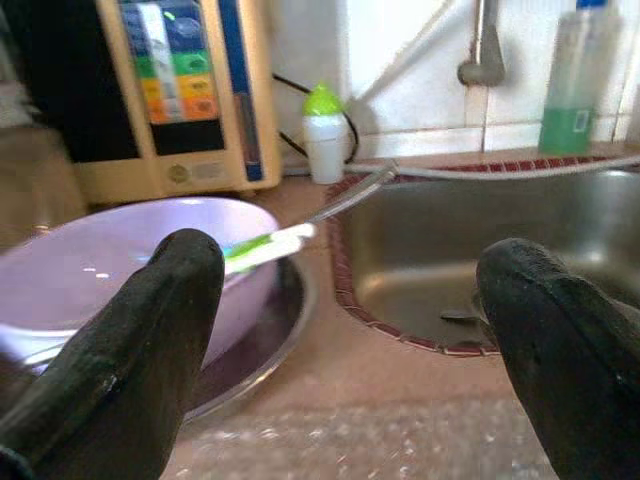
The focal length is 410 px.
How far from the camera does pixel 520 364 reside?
0.269ft

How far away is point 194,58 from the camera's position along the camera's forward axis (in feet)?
1.218

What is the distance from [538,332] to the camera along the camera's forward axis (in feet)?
0.247

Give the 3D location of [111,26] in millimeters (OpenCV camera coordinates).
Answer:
(-188, -192, 357)

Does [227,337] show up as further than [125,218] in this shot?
No

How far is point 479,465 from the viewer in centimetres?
16.3

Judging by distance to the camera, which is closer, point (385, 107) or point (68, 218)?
point (68, 218)

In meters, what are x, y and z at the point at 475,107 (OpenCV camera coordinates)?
(0.217, -0.190, 0.568)

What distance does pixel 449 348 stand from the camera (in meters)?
0.225

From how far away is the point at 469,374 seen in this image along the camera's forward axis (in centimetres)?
20.7

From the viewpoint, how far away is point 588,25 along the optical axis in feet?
1.588

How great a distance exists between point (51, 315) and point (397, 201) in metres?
0.402

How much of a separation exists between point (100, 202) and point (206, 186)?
11.6cm

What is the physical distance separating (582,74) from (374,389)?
516 millimetres

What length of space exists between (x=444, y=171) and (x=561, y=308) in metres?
0.468

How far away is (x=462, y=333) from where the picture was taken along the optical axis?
448 millimetres

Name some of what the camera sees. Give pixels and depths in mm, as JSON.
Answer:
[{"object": "green-and-white utensil", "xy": [265, 246], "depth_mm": 184}]

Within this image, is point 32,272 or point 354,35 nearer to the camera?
point 32,272
